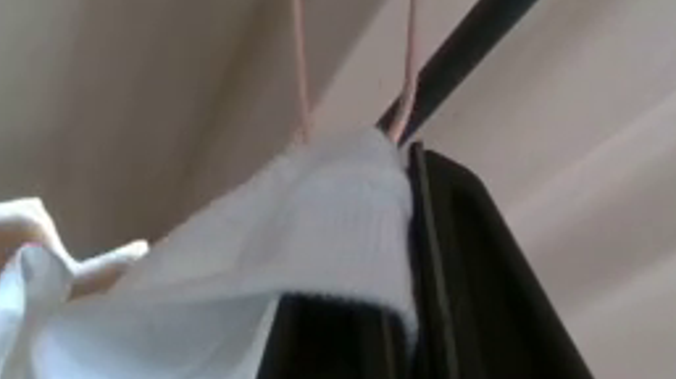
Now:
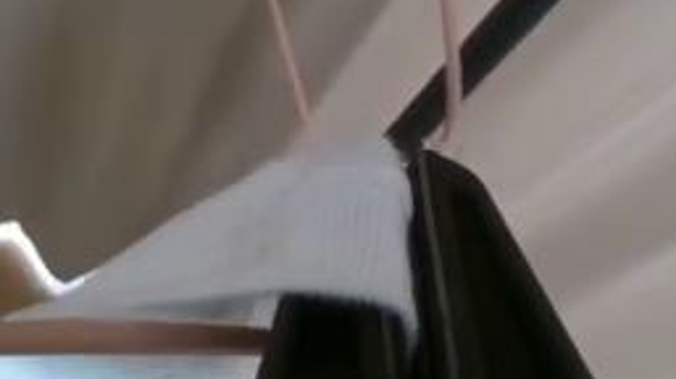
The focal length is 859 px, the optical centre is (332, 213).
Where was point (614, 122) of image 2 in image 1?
[618, 122]
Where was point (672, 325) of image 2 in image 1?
[675, 329]
